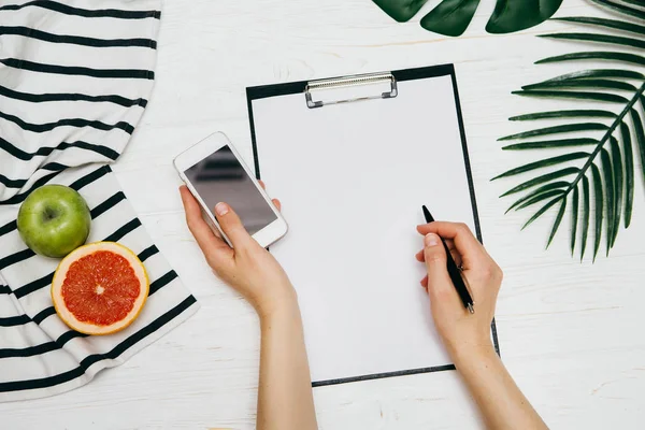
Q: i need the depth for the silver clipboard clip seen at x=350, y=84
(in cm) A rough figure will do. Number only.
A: 96
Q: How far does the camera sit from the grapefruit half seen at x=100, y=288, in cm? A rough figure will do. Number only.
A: 90
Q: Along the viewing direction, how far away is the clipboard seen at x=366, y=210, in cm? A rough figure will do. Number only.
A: 94
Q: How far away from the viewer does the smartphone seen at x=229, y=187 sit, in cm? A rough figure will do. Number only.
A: 92
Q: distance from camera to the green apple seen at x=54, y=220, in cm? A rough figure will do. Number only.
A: 89
